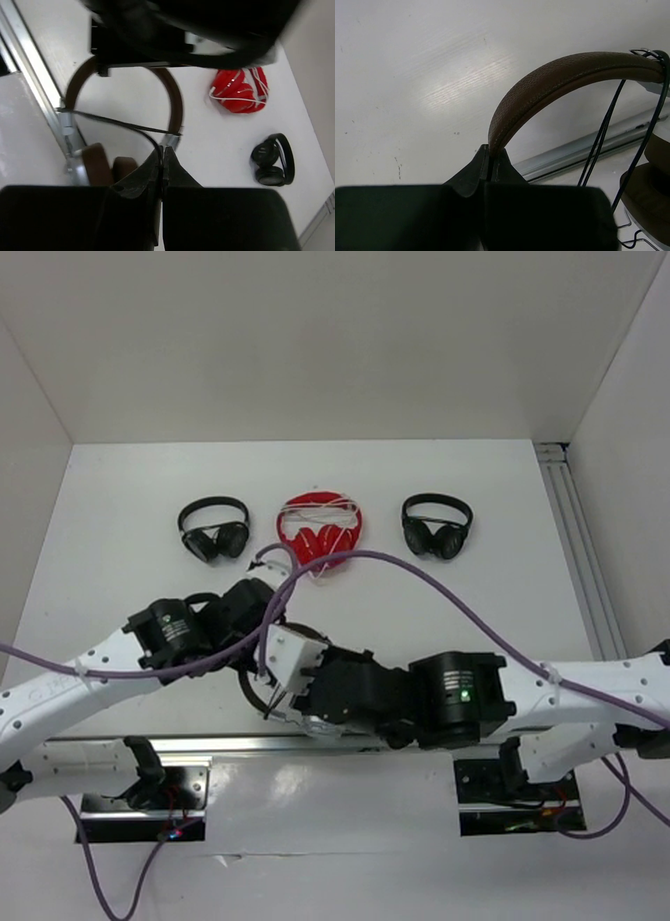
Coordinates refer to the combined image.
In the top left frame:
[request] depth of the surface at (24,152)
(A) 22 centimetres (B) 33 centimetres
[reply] B
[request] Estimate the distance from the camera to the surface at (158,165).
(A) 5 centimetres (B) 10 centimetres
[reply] B
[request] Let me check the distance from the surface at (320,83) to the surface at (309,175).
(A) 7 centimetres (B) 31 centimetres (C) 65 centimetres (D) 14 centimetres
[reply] B
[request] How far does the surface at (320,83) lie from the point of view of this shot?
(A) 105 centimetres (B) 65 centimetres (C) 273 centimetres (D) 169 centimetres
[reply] B
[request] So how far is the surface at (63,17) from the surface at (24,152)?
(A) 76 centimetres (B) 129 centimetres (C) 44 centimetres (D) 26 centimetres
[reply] D
